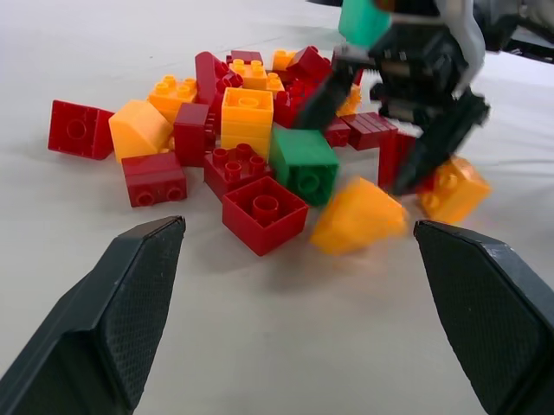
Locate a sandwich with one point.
can't see any sandwich

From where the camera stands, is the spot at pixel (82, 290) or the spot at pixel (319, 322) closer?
spot at pixel (82, 290)

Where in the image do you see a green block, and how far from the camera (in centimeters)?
(305, 165), 18 cm

